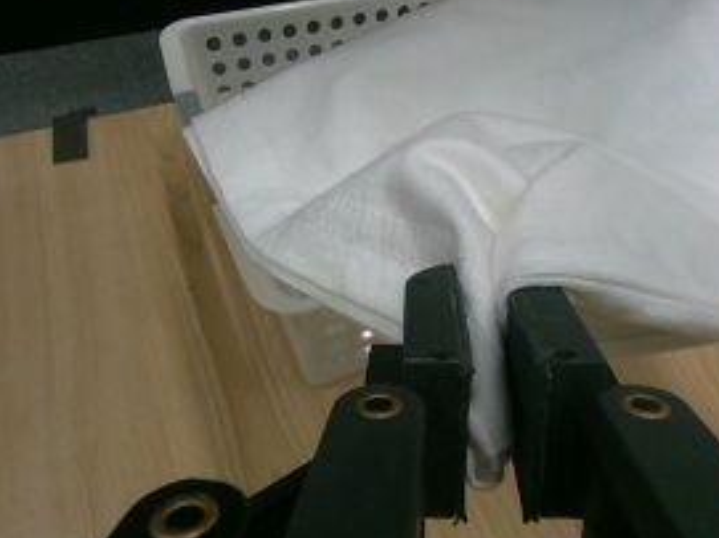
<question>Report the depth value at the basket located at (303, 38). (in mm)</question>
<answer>361 millimetres</answer>
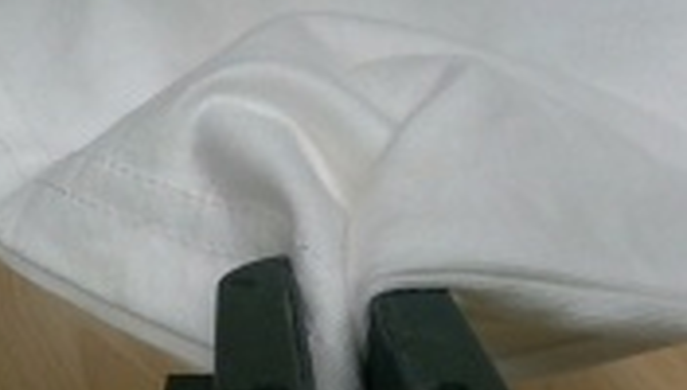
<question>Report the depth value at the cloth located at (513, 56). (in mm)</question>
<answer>152 millimetres</answer>
